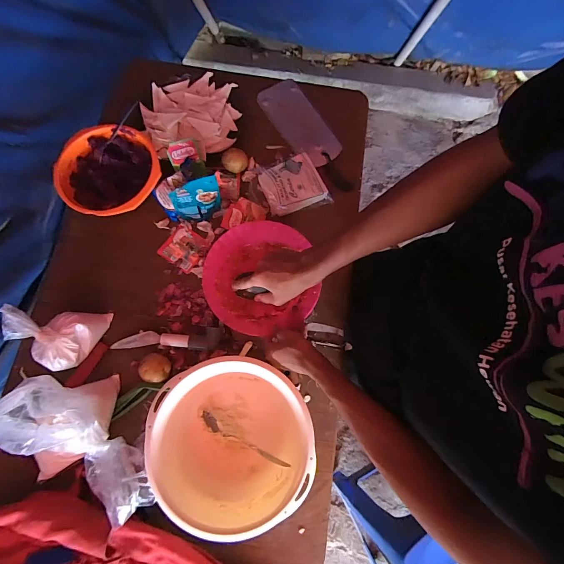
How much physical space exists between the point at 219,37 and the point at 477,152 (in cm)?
172.4

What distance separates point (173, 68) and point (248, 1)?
2.633 feet

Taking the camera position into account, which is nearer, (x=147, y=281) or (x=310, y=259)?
(x=310, y=259)

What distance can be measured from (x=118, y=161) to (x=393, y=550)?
1.102 m

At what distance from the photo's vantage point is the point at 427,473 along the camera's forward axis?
0.310 metres

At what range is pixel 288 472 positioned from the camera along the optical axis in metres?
0.511

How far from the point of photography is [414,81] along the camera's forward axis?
158.4cm

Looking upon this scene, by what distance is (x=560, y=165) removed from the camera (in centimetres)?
21.4

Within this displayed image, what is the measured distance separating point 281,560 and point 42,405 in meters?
0.448

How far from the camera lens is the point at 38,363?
535 millimetres

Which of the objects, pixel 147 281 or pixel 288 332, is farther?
pixel 147 281

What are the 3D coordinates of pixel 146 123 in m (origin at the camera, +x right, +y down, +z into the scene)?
(-0.299, -0.350, 0.709)

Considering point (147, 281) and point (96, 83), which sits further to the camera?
point (96, 83)

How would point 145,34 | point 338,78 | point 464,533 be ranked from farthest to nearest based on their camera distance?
point 338,78 → point 145,34 → point 464,533

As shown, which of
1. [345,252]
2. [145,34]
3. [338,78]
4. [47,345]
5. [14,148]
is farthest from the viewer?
[338,78]

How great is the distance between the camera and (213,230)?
675 mm

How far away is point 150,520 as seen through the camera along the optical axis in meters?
0.512

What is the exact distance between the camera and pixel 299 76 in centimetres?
153.1

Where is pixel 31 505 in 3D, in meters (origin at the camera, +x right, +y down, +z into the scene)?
(-0.383, 0.342, 0.490)

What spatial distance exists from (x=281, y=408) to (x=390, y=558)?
559 mm

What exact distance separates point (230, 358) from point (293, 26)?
1516 mm

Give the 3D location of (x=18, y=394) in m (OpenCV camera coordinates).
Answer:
(-0.383, 0.163, 0.466)

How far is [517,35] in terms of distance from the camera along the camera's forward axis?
132.4 centimetres
